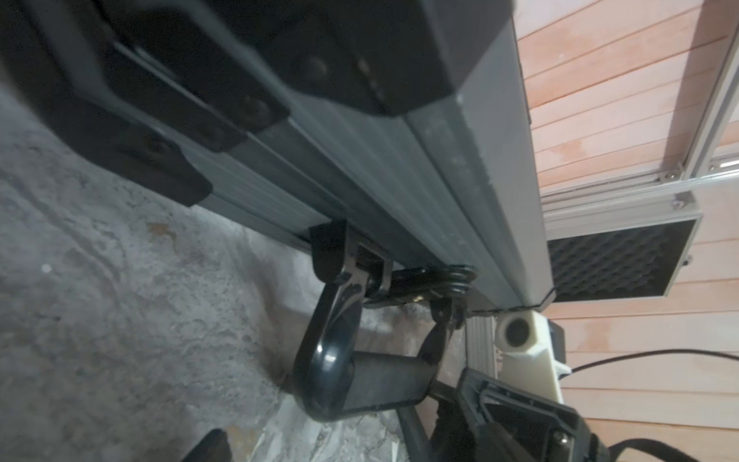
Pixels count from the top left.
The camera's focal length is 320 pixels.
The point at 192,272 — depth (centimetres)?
10.4 cm

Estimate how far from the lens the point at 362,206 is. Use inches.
3.8 in

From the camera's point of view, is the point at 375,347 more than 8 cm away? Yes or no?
yes

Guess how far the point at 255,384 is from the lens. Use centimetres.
11.6 cm

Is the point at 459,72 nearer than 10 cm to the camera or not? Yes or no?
yes

